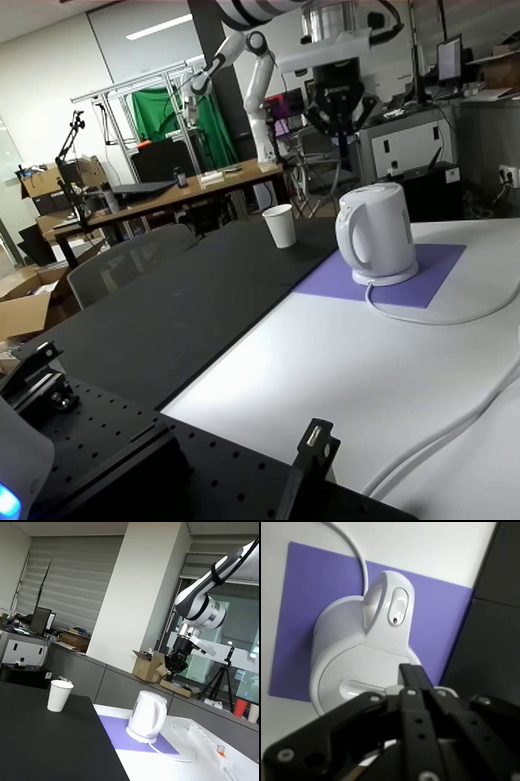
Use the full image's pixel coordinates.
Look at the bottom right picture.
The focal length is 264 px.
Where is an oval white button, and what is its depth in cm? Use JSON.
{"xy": [399, 605], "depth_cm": 25.0}
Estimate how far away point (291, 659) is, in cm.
43.9
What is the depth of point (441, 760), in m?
0.08
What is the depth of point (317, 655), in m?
0.29
